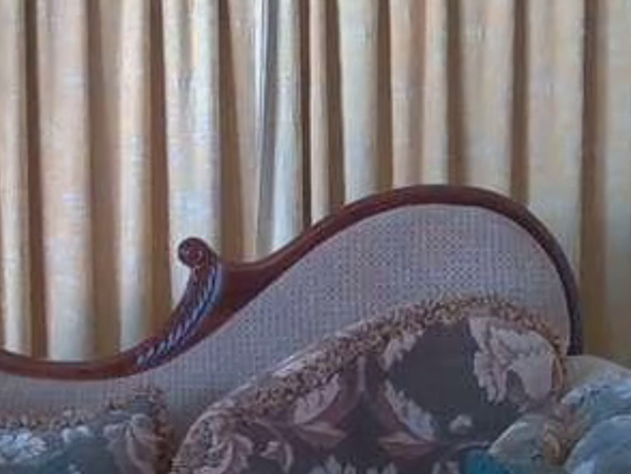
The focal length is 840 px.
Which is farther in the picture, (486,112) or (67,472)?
(486,112)

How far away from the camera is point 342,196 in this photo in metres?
2.351

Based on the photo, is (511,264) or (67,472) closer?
(67,472)

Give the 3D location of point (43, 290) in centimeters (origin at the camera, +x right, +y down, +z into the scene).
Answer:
(-75.7, 14.9, 227.7)

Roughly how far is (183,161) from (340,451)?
1065 millimetres

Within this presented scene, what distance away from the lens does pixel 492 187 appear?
2.363m

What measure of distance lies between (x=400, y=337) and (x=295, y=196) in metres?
0.858

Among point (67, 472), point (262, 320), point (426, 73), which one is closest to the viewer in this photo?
point (67, 472)

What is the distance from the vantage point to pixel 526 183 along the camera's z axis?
7.849 feet

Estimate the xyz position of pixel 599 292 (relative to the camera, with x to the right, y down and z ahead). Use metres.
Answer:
(0.775, 0.156, 2.389)

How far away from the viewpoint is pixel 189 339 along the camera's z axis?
69.62 inches

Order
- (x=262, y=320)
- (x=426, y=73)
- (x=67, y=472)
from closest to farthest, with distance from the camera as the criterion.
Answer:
(x=67, y=472) < (x=262, y=320) < (x=426, y=73)

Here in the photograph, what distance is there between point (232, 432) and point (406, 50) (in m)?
1.290

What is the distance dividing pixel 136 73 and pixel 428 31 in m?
0.803

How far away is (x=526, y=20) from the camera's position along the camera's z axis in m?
2.377

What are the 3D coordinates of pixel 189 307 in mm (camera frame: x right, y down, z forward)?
(-269, 152, 1777)

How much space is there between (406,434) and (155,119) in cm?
119.4

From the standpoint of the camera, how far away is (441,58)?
2.360 metres

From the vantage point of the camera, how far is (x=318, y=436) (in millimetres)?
1484

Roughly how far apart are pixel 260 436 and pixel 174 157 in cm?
102.5

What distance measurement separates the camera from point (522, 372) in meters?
1.515

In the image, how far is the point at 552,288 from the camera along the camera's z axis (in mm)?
1783
